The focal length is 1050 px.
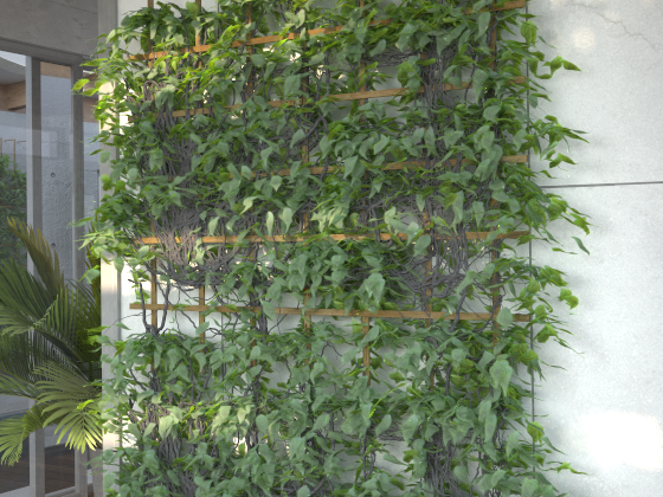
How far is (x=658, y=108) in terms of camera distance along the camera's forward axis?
9.46 feet

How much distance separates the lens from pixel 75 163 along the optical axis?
12.8 ft

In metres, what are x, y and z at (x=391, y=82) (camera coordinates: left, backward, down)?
(-0.18, -3.25, -0.51)

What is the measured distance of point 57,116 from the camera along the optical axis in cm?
394

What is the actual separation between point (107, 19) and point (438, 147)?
149 cm

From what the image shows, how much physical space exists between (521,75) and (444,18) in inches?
10.2

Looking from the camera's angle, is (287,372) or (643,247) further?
(287,372)

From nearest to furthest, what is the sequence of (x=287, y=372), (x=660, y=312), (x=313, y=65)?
(x=660, y=312) < (x=313, y=65) < (x=287, y=372)

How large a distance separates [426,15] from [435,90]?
213 mm

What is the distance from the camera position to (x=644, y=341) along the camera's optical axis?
291 centimetres

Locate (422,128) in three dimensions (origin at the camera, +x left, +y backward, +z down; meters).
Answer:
(-0.26, -3.04, -0.34)

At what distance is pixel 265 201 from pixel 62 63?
1.17m

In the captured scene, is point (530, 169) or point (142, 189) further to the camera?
point (142, 189)

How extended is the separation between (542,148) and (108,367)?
1744 millimetres

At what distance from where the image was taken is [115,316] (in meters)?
3.76

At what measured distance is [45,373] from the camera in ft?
13.1

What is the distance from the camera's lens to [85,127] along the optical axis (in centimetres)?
387

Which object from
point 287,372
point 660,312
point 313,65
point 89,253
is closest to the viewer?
point 660,312

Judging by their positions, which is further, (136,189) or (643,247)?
(136,189)

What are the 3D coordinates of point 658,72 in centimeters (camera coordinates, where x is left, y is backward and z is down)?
(-86, -288, -47)

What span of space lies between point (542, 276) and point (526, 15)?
2.34ft

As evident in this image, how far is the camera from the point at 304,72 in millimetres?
3225

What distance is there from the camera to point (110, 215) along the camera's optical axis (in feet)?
11.6
